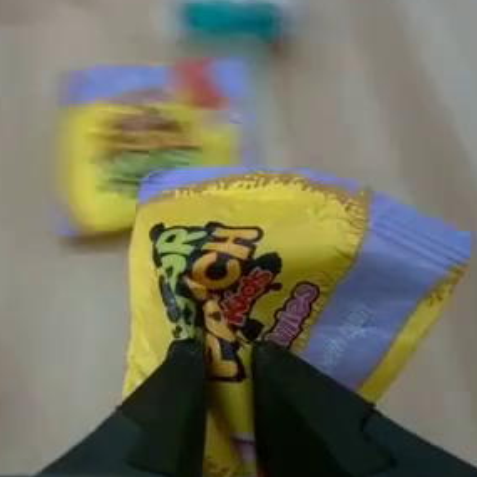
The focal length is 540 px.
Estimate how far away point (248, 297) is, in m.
0.101
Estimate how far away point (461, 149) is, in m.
0.220
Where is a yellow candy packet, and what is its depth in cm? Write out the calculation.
Position in the image: (285, 258)
Opposite edges: (133, 230), (377, 399)
Size in the image = sqrt((377 - 133)^2 + (399 - 230)^2) = 297 px
Physical size ≈ 6.0 cm
Depth = focal length * physical size / size in the image = 540 * 6.0 / 297 = 10.9 cm
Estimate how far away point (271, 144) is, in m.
0.221
